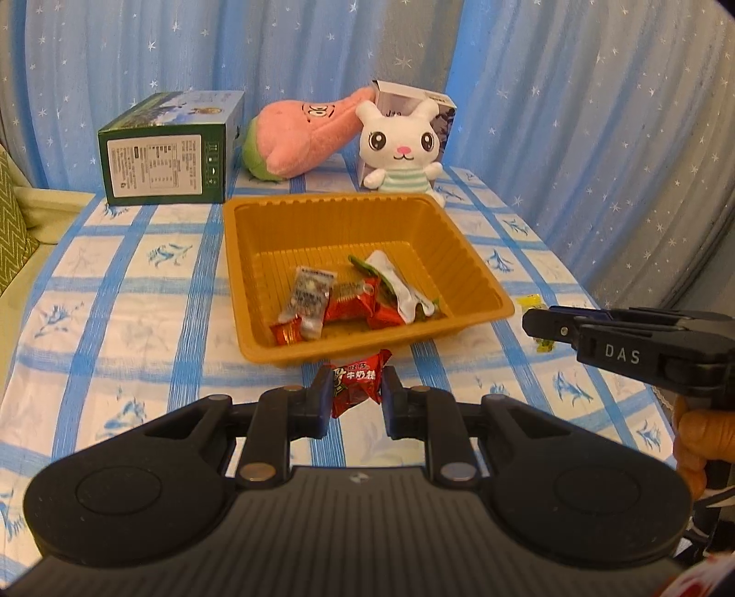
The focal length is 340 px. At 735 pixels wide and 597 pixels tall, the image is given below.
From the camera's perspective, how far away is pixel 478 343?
375mm

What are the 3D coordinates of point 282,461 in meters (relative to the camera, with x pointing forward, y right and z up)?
(0.063, -0.016, -0.035)

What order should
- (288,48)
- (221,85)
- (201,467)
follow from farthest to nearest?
1. (221,85)
2. (288,48)
3. (201,467)

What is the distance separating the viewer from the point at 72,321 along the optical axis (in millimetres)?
274

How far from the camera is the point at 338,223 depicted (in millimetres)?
421

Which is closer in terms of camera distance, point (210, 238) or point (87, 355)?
point (87, 355)

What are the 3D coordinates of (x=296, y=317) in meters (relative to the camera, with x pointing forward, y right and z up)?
(0.319, -0.058, -0.024)

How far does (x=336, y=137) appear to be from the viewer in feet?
1.723

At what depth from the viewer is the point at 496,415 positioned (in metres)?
0.084

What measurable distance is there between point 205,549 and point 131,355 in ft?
1.002

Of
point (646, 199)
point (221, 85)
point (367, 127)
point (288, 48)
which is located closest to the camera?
point (367, 127)

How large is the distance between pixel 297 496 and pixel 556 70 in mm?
890

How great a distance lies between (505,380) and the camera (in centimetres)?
34.2

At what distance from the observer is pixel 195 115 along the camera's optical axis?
411 millimetres

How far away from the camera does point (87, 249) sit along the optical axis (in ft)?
1.148

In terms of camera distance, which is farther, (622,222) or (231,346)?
(622,222)

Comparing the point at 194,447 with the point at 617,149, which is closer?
the point at 194,447

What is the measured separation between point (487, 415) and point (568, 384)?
13.65 inches

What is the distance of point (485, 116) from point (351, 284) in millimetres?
637

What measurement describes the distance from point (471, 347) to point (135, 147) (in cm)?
51.5

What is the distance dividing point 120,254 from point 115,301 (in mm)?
83

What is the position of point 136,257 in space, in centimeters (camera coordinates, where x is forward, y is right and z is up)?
(36.0, -27.6, 4.2)

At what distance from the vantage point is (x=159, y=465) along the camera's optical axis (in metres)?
0.055
